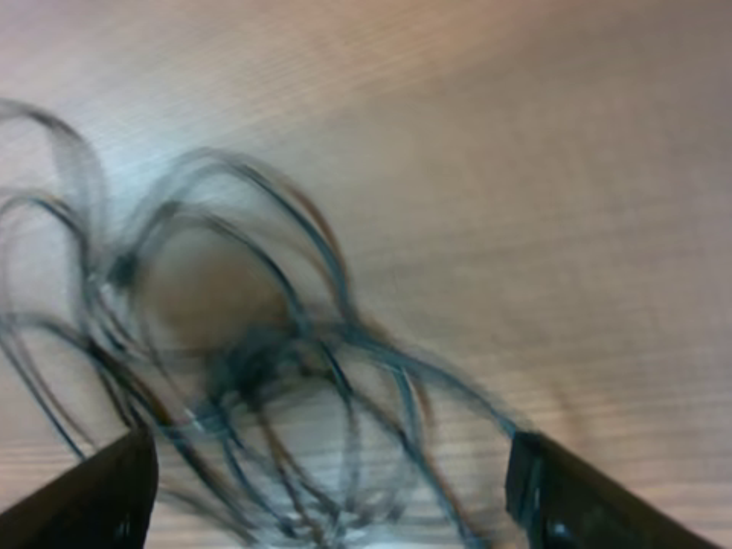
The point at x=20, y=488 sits 286 millimetres from the camera.
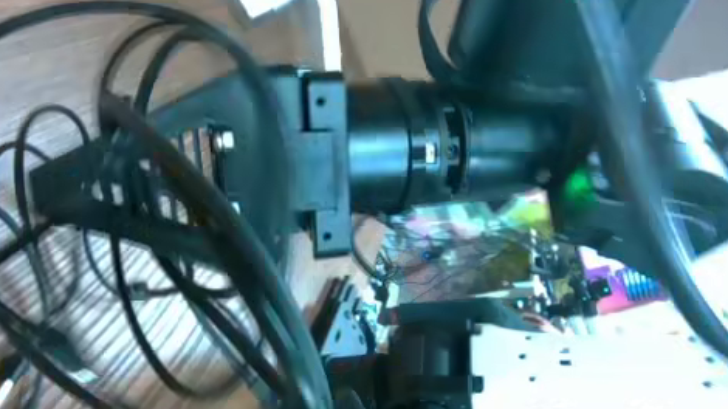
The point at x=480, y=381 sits 370 millimetres from the camera.
